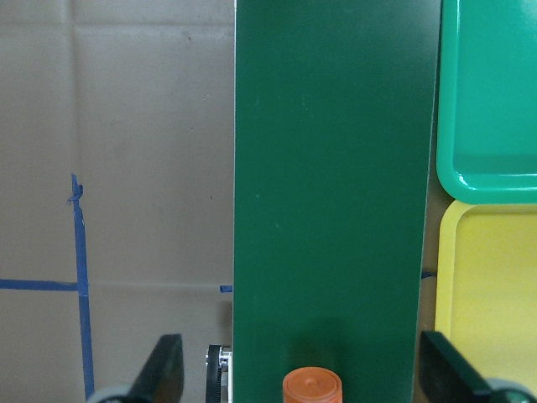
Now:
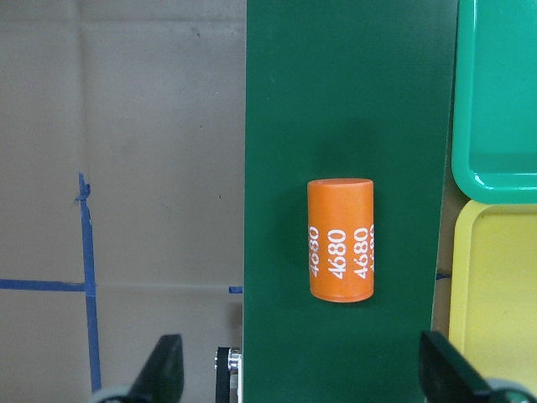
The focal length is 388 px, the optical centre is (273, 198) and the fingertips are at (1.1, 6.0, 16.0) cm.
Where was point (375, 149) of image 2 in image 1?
[360, 153]
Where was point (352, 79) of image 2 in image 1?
[337, 85]
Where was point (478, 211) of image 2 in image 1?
[463, 210]
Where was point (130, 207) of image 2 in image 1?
[122, 208]
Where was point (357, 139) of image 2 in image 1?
[342, 145]
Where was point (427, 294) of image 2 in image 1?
[412, 292]
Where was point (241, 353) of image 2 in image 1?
[231, 352]
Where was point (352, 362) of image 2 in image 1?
[341, 361]
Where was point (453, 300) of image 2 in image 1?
[438, 299]
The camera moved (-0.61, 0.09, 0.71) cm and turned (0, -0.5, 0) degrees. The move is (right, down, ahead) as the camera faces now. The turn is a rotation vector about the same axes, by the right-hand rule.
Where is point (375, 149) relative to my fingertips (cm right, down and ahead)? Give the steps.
Match in image 1: (360, 153)
Lens distortion: small
Without the rotation = (360, 153) rotated by (0, 0.5, 0) degrees = (364, 153)
Disparity in x = 364 − 375 = -11 px
Pixels from centre = 364 − 273 = 91 px
Depth = (focal length × move right − pixels from centre × move ahead) ÷ disparity = (388 × (-0.61) − 91 × 0.71) ÷ (-11) = (-236.68 − 64.61) ÷ (-11) = -301.29 ÷ (-11) = 27.4 cm
Right of the camera = (x − centre x) × depth ÷ focal length = (375 − 273) × 27.4 ÷ 388 = 7.2 cm
Down from the camera = (y − centre y) × depth ÷ focal length = (149 − 198) × 27.4 ÷ 388 = -3.5 cm
From the fingertips = (right, down, depth) − fingertips = (7.2, -3.5, 27.4) − (1.1, 6.0, 16.0) = (6.1, -9.5, 11.4) cm
Is that point where the fingertips would close? no
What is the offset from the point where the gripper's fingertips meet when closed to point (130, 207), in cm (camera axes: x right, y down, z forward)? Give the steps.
Match in image 1: (122, 208)
Lens distortion: small
Without the rotation = (122, 208) rotated by (0, 0.5, 0) degrees = (126, 208)
Disparity in x = 126 − 130 = -4 px, too small to triangulate
Estimated depth ≈ 37.1 cm
Right of the camera = (x − centre x) × depth ÷ focal length = (130 − 273) × 37.1 ÷ 388 = -13.7 cm
Down from the camera = (y − centre y) × depth ÷ focal length = (207 − 198) × 37.1 ÷ 388 = 0.9 cm
From the fingertips = (right, down, depth) − fingertips = (-13.7, 0.9, 37.1) − (1.1, 6.0, 16.0) = (-14.8, -5.1, 21.1) cm
Is that point where the fingertips would close? no
